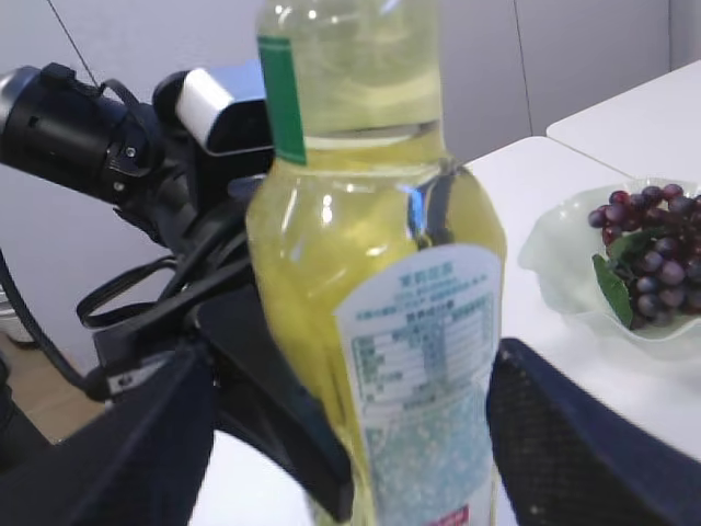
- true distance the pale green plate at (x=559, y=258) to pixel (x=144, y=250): 93 cm
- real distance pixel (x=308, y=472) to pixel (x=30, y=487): 9 cm
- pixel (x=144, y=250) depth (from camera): 119 cm
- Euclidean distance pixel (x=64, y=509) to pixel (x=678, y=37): 161 cm
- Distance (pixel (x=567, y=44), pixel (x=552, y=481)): 132 cm
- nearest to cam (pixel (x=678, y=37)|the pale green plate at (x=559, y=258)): the pale green plate at (x=559, y=258)
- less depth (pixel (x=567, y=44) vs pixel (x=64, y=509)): pixel (x=64, y=509)
